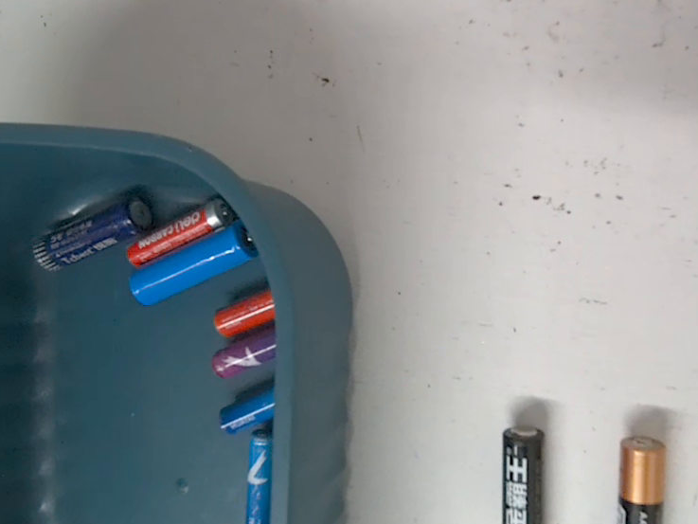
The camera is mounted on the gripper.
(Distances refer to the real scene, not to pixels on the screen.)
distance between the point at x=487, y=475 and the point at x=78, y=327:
174 millimetres.
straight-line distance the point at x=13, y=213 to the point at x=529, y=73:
200 millimetres.
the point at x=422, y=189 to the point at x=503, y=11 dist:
60 millimetres.
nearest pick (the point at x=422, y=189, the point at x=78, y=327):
The point at x=422, y=189.
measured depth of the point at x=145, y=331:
266 millimetres.
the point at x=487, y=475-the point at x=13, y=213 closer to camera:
The point at x=487, y=475.
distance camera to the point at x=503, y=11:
205 millimetres.
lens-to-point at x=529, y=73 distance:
202 millimetres.
